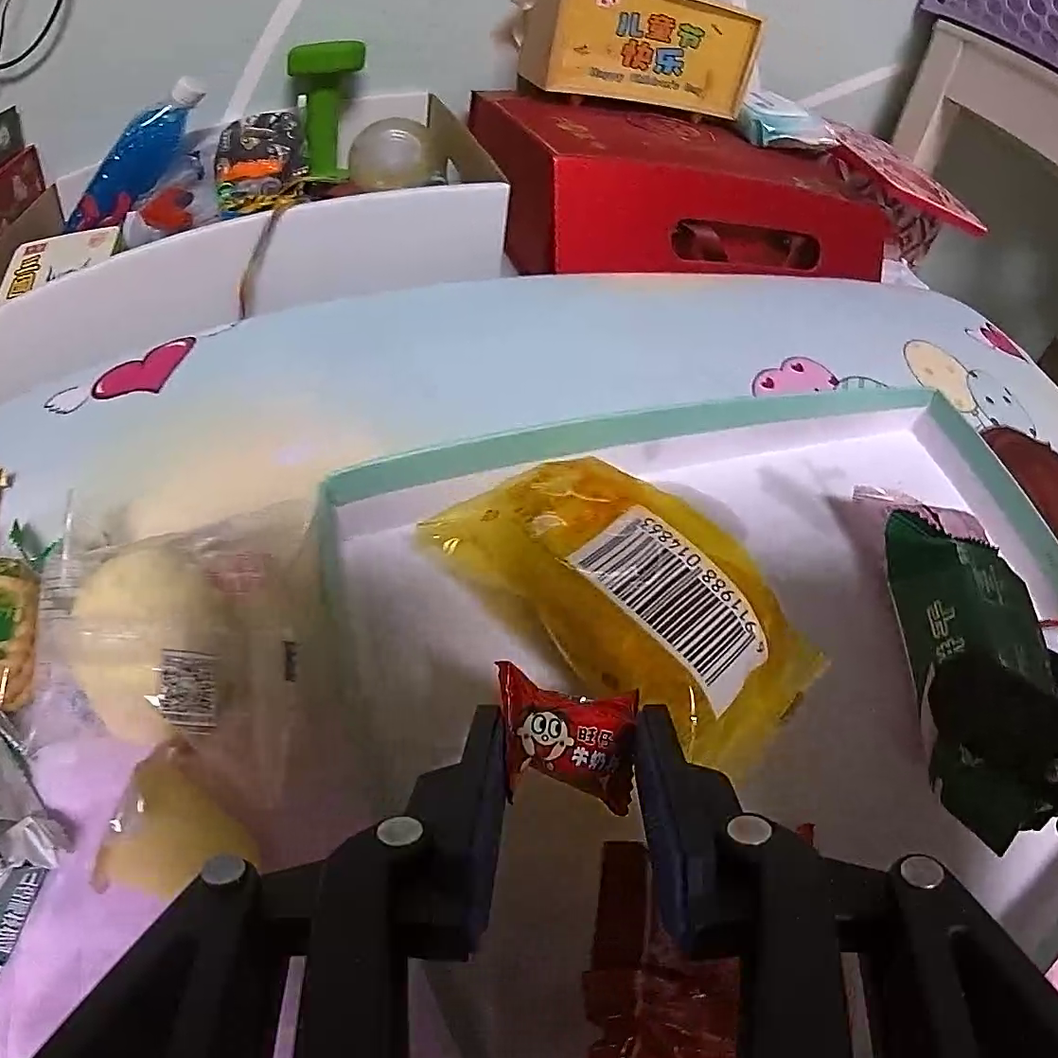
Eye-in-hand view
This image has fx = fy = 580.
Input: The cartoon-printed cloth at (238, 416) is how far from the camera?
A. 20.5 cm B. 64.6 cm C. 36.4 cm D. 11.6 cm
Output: A. 20.5 cm
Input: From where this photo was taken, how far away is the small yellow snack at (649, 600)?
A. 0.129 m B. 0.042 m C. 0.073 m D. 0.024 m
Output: A. 0.129 m
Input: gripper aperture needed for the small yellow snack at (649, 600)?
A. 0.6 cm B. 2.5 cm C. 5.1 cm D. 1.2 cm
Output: C. 5.1 cm
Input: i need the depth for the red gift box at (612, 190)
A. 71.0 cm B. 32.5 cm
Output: B. 32.5 cm
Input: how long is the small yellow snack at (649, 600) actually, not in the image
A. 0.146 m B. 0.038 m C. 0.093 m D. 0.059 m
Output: C. 0.093 m
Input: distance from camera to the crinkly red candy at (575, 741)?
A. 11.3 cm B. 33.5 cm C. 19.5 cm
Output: A. 11.3 cm
